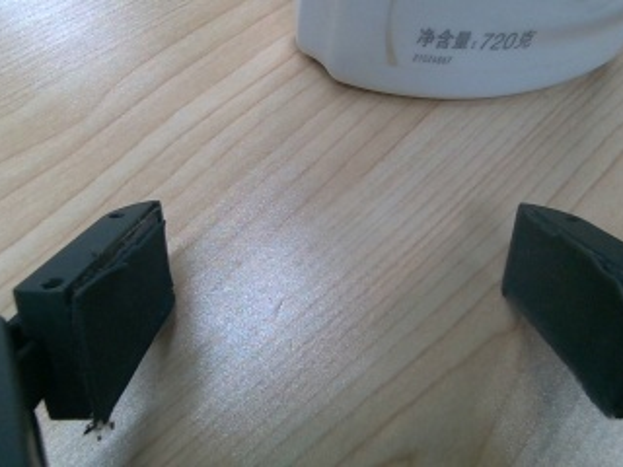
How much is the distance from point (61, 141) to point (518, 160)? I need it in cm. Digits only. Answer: 13.0
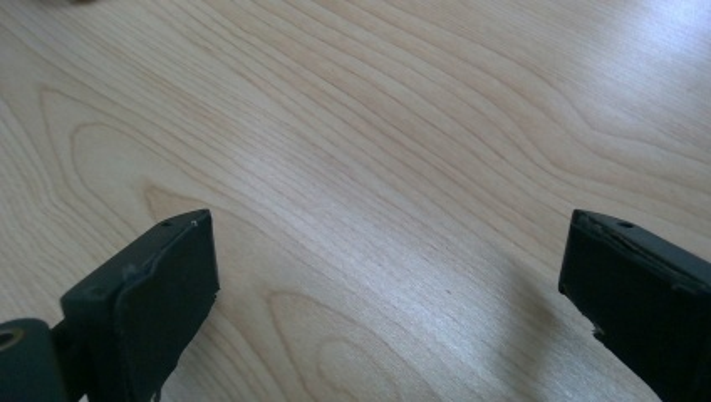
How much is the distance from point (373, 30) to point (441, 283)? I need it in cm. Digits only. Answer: 11.3
